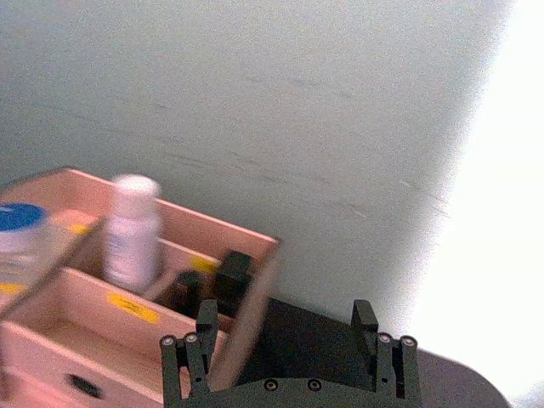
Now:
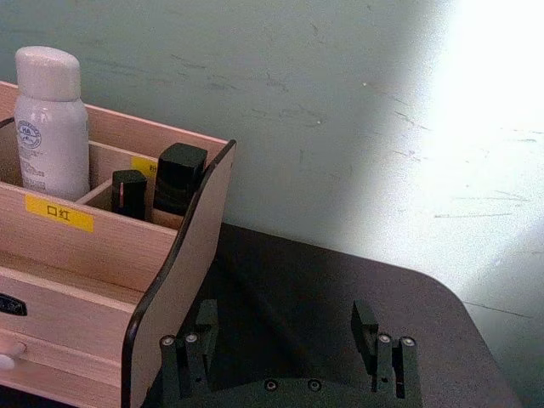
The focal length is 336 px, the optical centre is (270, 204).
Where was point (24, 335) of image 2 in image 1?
out of view
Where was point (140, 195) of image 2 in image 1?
[197, 293]
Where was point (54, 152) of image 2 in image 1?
[133, 256]
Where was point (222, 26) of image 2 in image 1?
[274, 131]
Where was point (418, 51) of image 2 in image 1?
[456, 155]
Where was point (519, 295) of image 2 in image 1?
out of view
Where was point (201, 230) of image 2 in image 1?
[246, 325]
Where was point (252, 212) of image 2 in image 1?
[295, 288]
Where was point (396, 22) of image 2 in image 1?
[433, 131]
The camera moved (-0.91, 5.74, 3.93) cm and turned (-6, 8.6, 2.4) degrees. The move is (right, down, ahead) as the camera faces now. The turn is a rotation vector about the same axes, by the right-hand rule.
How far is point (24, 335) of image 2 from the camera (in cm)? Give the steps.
Same point in image 1: out of view, so can't triangulate
Depth by eye: about 20.2 cm
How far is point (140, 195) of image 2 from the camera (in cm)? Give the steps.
Same point in image 1: (197, 293)
Lens distortion: small
Without the rotation = (197, 293) rotated by (6, -8.6, -2.4) degrees = (148, 263)
Parallax in y = 263 - 195 = 68 px
Pixels from centre = 263 - 204 = 59 px
Depth = (focal length * move down - pixels from centre * move ahead) / parallax = (336 * 5.74 - 59 * 3.93) / 68 = (1928.64 - 231.87) / 68 = 1696.77 / 68 = 25.0 cm
